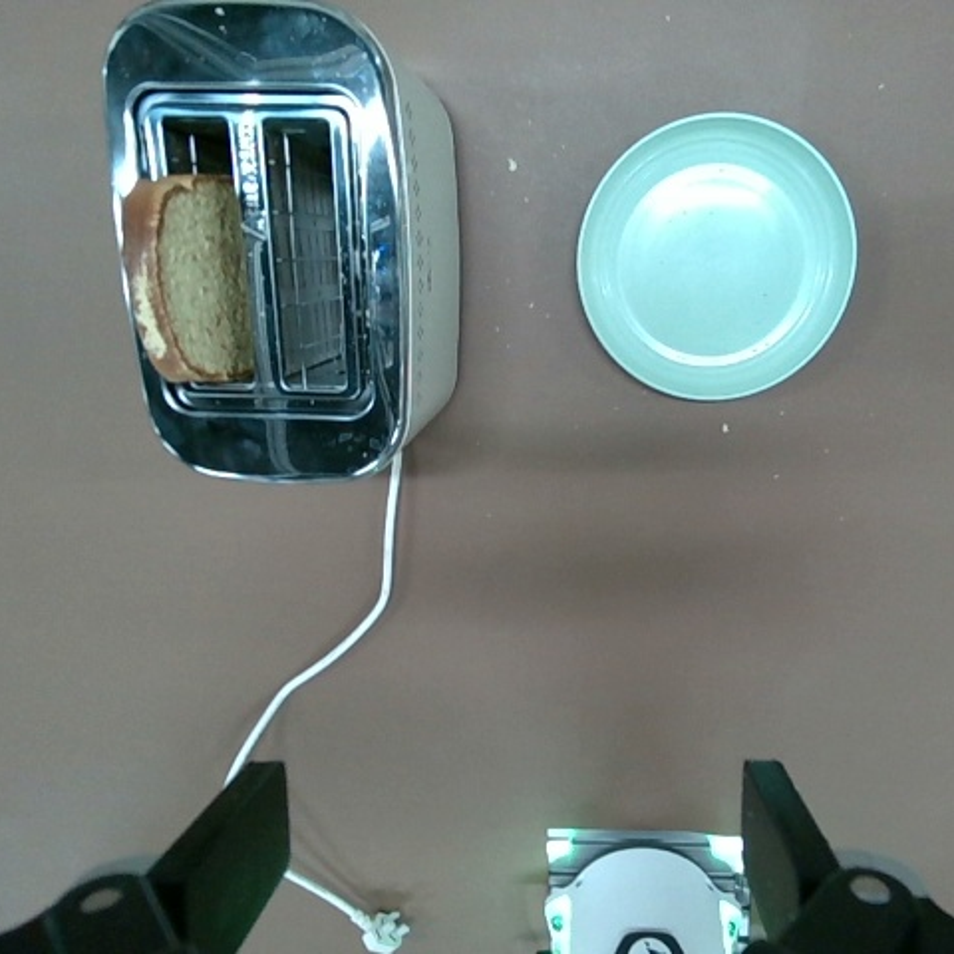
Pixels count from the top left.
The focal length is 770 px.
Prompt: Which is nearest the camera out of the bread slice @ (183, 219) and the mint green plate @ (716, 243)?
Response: bread slice

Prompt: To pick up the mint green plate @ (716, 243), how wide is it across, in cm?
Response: 20

